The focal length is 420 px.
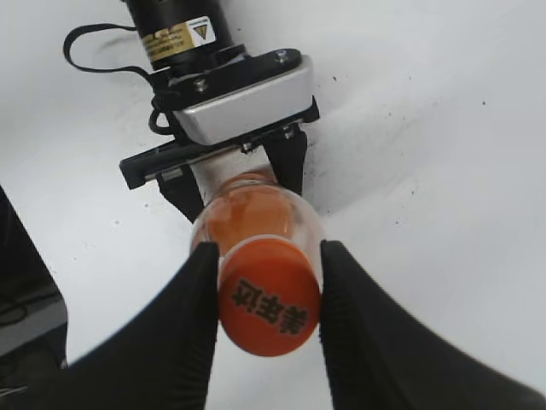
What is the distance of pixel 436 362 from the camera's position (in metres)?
0.066

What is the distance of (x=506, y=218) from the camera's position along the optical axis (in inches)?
14.25

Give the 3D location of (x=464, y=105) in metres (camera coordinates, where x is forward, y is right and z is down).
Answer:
(0.355, 0.159, -0.071)

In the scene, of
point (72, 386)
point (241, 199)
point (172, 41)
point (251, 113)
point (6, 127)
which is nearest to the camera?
point (72, 386)

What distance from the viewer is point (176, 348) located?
0.072 metres

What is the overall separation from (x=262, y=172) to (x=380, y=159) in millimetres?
101

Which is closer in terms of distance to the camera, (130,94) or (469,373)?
(469,373)

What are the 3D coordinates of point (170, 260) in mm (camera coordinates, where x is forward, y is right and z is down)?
(353, -88, 59)

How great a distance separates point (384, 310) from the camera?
0.083 meters

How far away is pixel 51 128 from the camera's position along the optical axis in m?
0.343

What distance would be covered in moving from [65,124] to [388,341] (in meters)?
0.340

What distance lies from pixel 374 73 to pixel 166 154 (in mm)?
186

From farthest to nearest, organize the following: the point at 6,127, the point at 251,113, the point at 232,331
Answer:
1. the point at 6,127
2. the point at 251,113
3. the point at 232,331

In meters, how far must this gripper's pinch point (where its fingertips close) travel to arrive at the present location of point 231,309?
0.017

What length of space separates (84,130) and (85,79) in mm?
41

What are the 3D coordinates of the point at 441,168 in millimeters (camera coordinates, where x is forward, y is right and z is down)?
(358, 141, -18)

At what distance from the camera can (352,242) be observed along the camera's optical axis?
35.9 centimetres

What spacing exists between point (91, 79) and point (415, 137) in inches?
10.68

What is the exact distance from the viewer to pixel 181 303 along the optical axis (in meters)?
0.086

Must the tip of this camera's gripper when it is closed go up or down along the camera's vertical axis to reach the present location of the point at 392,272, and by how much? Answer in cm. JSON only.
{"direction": "down", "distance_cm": 4.6}

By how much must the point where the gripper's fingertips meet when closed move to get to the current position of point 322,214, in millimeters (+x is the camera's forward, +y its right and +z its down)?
(235, 41, -4)

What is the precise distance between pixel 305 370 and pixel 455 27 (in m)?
0.315

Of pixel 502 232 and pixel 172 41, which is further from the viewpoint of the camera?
pixel 502 232

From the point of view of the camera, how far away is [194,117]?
0.199 m

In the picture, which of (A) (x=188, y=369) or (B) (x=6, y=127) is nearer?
(A) (x=188, y=369)

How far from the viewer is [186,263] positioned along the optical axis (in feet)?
0.340

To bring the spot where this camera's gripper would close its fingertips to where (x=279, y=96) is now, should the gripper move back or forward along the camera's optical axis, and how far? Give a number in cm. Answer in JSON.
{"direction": "forward", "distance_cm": 8.6}
